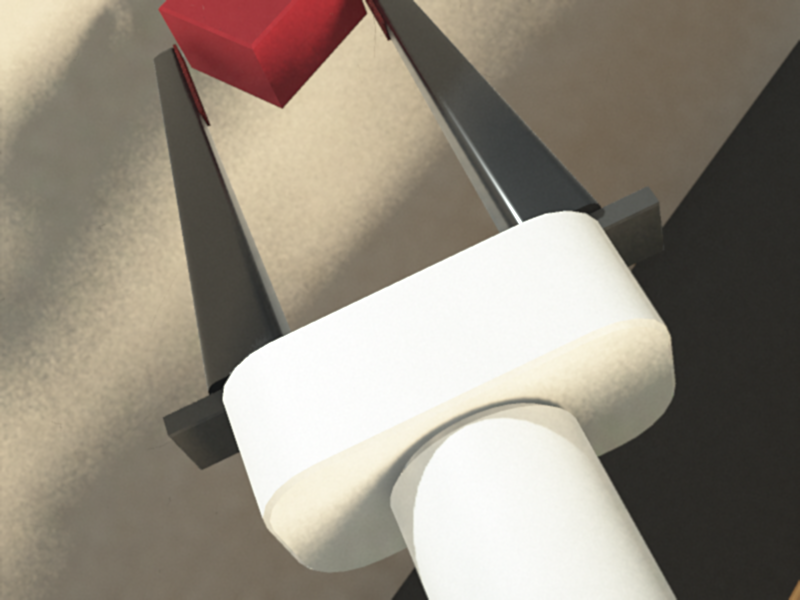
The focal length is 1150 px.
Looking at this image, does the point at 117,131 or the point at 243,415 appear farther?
the point at 117,131

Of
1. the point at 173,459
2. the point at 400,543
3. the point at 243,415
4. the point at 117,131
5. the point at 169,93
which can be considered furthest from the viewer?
the point at 173,459

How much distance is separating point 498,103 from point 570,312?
7.6 centimetres

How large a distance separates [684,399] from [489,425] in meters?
1.208

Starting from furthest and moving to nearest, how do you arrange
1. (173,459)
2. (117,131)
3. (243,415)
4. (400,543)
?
(173,459) > (117,131) > (400,543) > (243,415)

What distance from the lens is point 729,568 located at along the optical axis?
127.6 cm

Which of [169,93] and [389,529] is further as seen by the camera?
[169,93]

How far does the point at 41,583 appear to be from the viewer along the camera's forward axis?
0.537 meters

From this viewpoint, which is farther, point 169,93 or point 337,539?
point 169,93

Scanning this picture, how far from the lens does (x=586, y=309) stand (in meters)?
0.227

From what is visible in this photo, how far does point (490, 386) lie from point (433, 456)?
1.8 cm

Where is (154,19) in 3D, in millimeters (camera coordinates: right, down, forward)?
(-84, -95, 392)

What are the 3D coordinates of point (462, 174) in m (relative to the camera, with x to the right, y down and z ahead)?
(0.040, -0.081, 0.740)

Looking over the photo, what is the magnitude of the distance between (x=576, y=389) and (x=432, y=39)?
4.45 inches

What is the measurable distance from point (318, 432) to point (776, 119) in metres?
1.507

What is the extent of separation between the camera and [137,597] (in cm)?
64.5

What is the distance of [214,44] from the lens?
324 millimetres

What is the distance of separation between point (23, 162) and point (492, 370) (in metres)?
0.213

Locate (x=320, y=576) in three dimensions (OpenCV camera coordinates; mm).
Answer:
(-66, 230, 958)

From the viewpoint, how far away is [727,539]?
4.242 ft

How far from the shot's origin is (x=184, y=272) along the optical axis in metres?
0.500

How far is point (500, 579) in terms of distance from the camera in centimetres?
20.8

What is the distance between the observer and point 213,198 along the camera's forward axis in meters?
0.291
